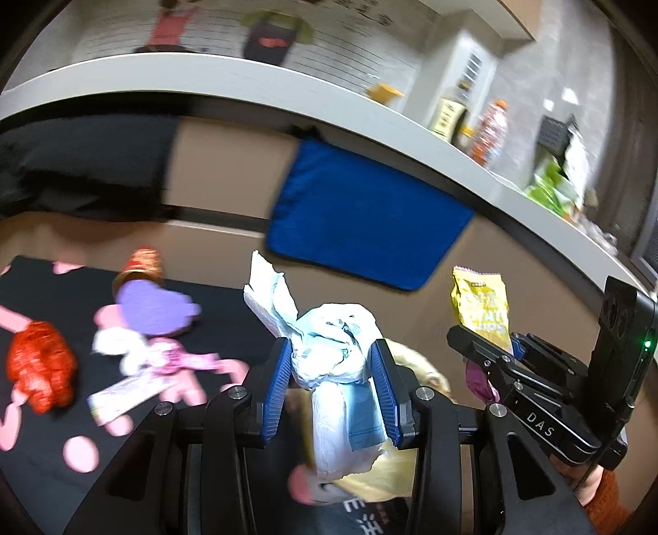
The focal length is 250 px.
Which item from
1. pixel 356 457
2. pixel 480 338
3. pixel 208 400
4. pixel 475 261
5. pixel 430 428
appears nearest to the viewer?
pixel 430 428

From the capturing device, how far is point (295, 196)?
13.49 inches

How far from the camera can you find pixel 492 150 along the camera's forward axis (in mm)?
555

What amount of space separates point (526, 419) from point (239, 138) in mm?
390

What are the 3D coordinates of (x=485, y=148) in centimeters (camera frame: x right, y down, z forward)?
(45.0, -37.6, 56.2)

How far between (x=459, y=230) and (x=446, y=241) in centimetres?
3.8

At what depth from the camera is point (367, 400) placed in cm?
12.0

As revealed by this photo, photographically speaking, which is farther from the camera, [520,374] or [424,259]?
[424,259]

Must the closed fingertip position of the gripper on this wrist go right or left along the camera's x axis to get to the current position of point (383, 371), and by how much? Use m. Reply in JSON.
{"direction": "right", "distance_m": 0.022}

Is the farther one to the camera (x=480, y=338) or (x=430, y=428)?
(x=480, y=338)

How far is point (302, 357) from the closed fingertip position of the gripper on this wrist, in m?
0.016

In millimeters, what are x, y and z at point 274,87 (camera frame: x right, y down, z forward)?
(-66, -226, 231)

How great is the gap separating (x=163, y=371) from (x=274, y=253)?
238 millimetres

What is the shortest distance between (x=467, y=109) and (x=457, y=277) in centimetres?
61.6

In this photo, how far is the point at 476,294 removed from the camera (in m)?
0.183

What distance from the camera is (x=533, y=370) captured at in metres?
0.147

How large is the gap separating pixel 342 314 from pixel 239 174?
0.879 feet

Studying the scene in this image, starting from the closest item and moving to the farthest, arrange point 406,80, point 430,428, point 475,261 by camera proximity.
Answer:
1. point 430,428
2. point 475,261
3. point 406,80

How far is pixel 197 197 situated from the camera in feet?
1.013

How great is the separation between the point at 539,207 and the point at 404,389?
0.452 metres

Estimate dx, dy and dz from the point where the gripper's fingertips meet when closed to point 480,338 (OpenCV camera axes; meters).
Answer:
(0.106, 0.007, 0.022)

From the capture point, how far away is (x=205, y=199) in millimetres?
314

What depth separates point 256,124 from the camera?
10.88 inches

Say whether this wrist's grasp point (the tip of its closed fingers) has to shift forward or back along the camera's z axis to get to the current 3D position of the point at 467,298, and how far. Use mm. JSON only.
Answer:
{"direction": "forward", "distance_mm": 53}

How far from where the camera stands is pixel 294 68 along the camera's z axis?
62.7 cm

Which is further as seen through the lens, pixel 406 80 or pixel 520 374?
pixel 406 80

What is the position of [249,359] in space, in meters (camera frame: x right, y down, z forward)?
(-0.106, 0.105, 0.306)
